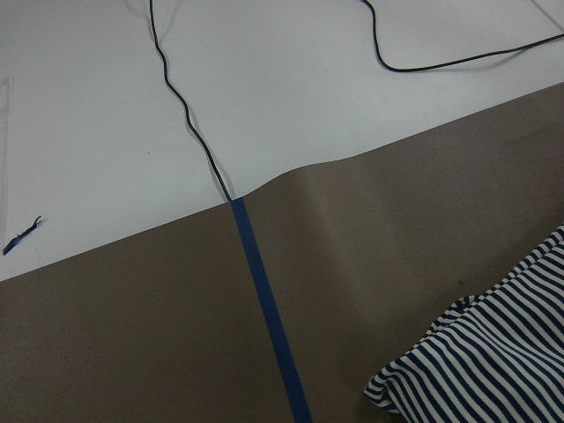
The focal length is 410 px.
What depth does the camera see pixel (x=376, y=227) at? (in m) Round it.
0.29 metres
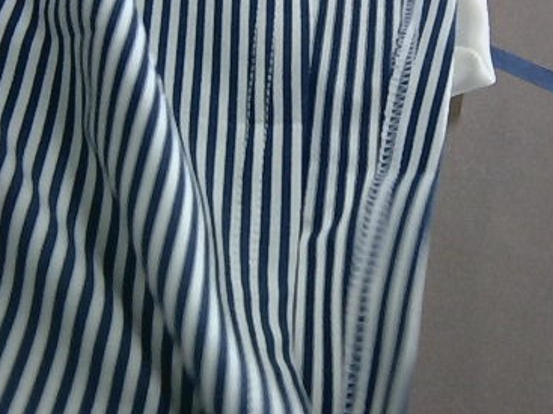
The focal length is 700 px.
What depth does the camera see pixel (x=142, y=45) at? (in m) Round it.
0.21 metres
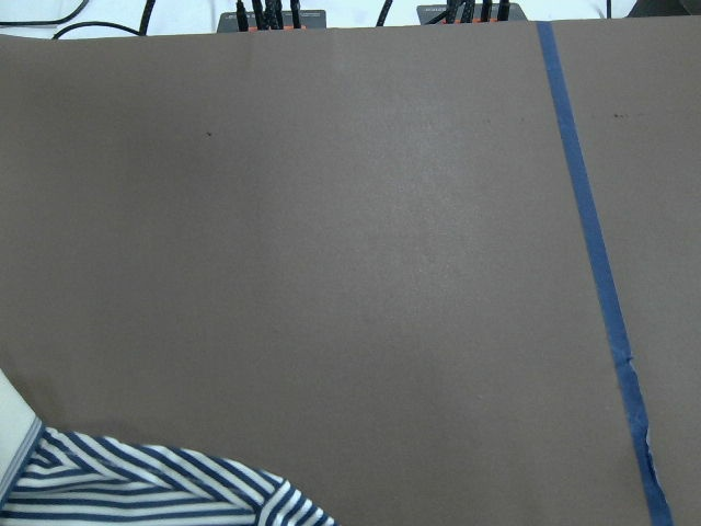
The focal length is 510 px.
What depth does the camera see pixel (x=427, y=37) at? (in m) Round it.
0.33 metres
